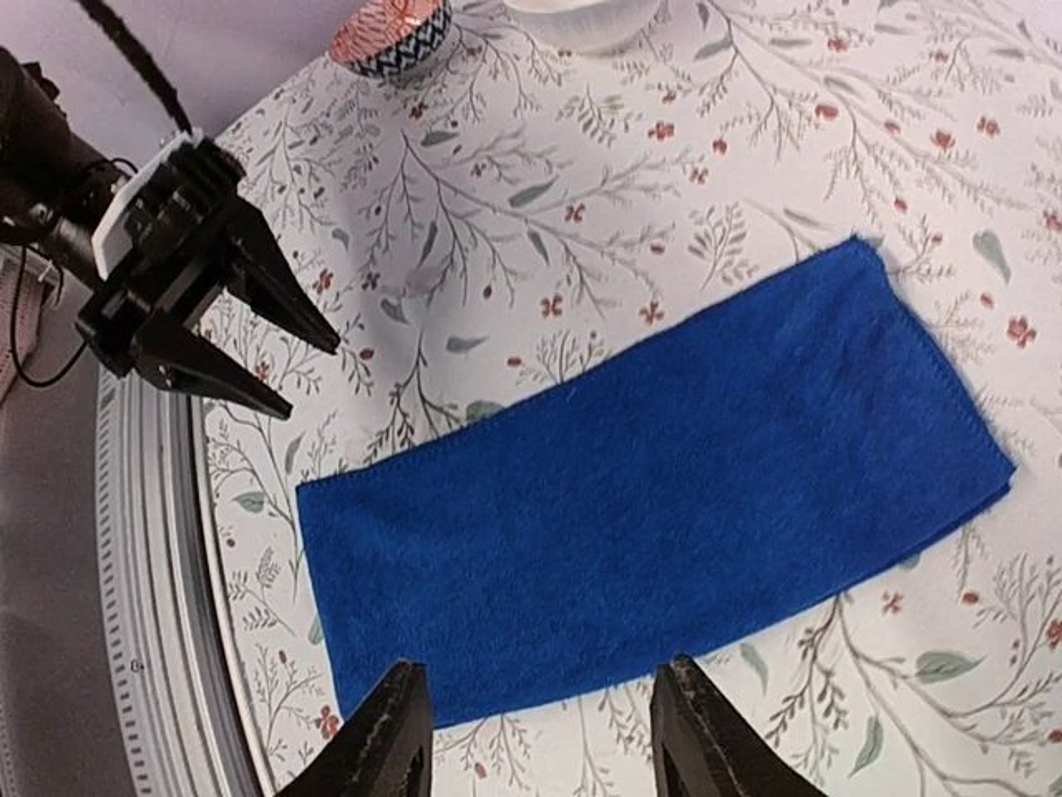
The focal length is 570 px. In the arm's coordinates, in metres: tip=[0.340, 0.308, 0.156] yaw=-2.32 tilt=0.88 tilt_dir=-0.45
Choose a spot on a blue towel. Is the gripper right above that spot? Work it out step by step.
Blue towel: at (780, 447)
Where the gripper would land: (657, 638)
Error right in the image ≈ 0.061 m
Error up in the image ≈ 0.076 m
Image right, in the arm's axes = (cos(yaw), sin(yaw)) = (cos(-2.32), sin(-2.32)) = (-0.681, -0.732)
Image up, in the arm's axes = (-sin(yaw), cos(yaw)) = (0.732, -0.681)
Move = error right · image right + error up · image up = 0.061 · (-0.681, -0.732) + 0.076 · (0.732, -0.681) = (0.014, -0.096) m
Target = tip + move = (0.340, 0.308) + (0.014, -0.096) = (0.354, 0.212) m
Length of the move = √(0.014² + (-0.096)²) = 0.097 m
Lined up (within 0.02 m)? 0.097 ≥ 0.02, so no
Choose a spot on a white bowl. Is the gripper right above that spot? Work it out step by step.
White bowl: at (581, 25)
Where the gripper would land: (657, 638)
Error right in the image ≈ 0.002 m
Error up in the image ≈ 0.349 m
Image right, in the arm's axes = (cos(yaw), sin(yaw)) = (cos(-2.32), sin(-2.32)) = (-0.681, -0.732)
Image up, in the arm's axes = (-sin(yaw), cos(yaw)) = (0.732, -0.681)
Move = error right · image right + error up · image up = 0.002 · (-0.681, -0.732) + 0.349 · (0.732, -0.681) = (0.254, -0.239) m
Target = tip + move = (0.340, 0.308) + (0.254, -0.239) = (0.594, 0.069) m
Length of the move = √(0.254² + (-0.239)²) = 0.349 m
Lined up (within 0.02 m)? 0.349 ≥ 0.02, so no
